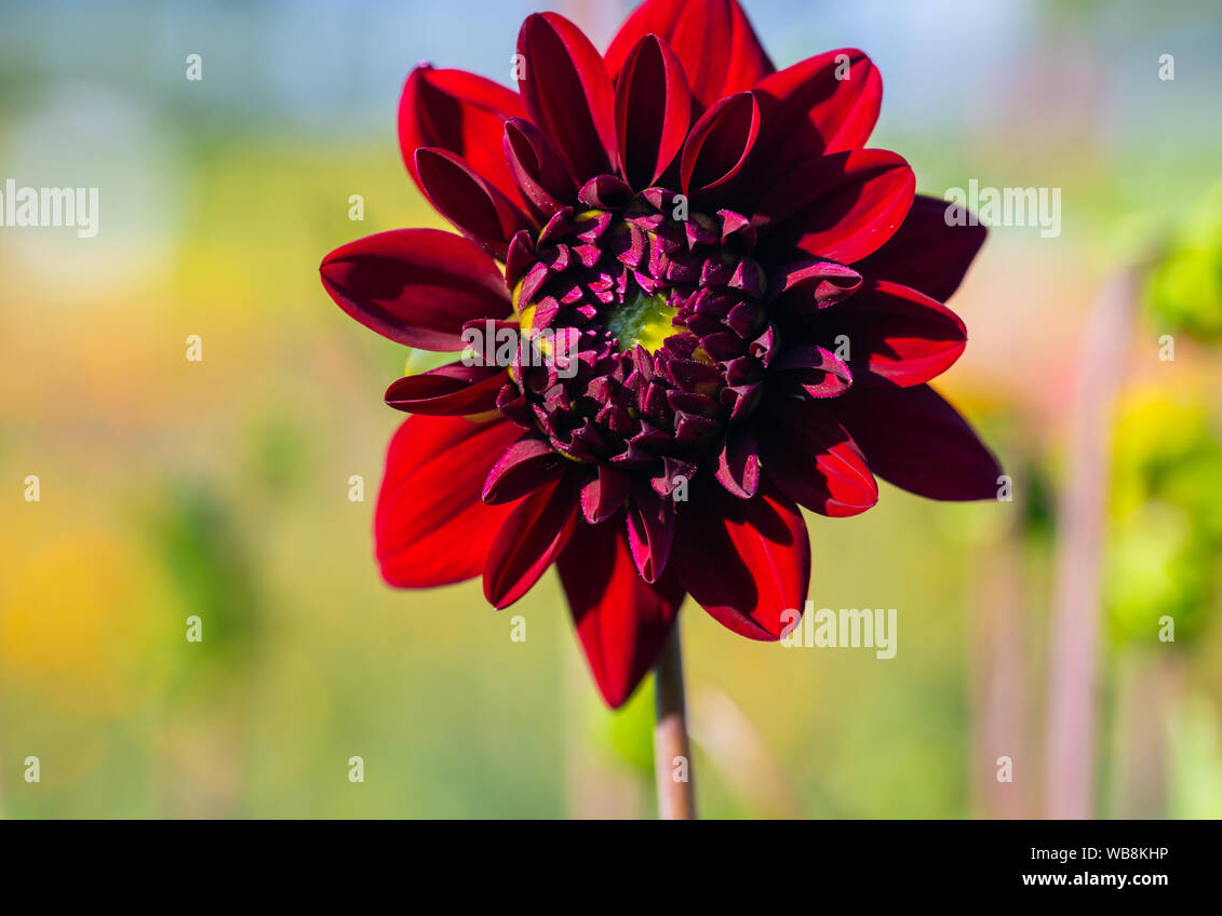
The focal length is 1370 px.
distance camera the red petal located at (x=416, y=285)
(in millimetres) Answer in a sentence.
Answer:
The range from the camera to the red petal located at (x=416, y=285) is 213mm.
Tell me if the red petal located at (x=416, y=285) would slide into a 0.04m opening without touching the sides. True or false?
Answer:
true
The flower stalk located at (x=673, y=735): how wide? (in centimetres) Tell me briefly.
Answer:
Width-wise, the flower stalk located at (x=673, y=735) comes in at 0.5cm.
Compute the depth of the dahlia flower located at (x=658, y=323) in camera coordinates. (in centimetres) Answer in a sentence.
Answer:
Looking through the camera, the dahlia flower located at (x=658, y=323) is about 21.1cm away.
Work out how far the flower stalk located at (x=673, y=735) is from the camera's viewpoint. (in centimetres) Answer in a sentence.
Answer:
The z-distance from the camera to the flower stalk located at (x=673, y=735) is 19.6cm.
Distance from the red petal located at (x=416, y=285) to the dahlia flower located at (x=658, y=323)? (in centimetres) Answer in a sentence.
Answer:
In the real scene, the dahlia flower located at (x=658, y=323) and the red petal located at (x=416, y=285) are separated by 3.8cm, point to point.
